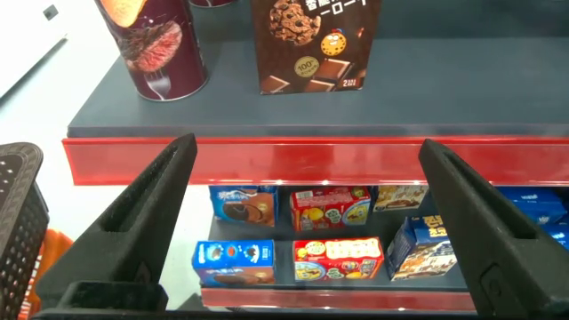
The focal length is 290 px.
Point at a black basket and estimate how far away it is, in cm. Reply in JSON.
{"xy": [14, 270], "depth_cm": 25.9}
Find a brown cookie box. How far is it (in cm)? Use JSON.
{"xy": [293, 27], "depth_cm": 20.0}
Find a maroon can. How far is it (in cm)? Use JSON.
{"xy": [151, 26], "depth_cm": 19.6}
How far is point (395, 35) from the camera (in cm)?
29.2
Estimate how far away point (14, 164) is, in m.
0.29
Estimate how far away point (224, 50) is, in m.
0.29
